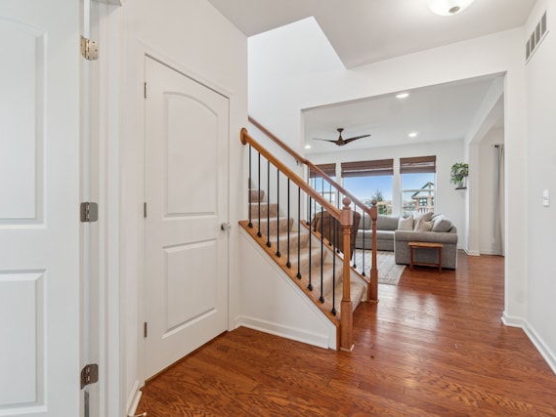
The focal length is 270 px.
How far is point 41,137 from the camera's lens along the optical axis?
1138 millimetres

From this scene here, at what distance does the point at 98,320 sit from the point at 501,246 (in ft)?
22.4

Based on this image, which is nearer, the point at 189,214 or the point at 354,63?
the point at 189,214

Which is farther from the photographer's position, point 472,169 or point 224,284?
point 472,169

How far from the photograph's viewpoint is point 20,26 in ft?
3.64

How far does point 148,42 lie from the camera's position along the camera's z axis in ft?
5.25

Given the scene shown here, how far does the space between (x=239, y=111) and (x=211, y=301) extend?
1.66m

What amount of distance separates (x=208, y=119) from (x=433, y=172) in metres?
6.63

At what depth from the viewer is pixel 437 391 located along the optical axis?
1.55 metres

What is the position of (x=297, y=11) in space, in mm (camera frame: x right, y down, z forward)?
(160, -1617, 2216)

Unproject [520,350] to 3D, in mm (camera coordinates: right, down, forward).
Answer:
(1778, 1039, 1991)

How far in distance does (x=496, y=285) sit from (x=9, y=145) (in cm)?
477

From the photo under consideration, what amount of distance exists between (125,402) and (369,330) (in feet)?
5.91

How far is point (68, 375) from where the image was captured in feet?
3.83

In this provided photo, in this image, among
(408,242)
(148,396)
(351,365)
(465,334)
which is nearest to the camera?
(148,396)

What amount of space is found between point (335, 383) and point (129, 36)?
7.47 ft

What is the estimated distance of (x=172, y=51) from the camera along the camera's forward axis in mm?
1780

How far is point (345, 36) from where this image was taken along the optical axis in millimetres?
2528

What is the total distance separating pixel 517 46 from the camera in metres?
2.37

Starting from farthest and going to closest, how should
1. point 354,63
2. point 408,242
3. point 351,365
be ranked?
point 408,242, point 354,63, point 351,365

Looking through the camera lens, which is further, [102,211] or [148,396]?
[148,396]

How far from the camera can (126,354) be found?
4.42 ft

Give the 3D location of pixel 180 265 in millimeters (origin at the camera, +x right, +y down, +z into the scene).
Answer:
(-663, 384, 1837)
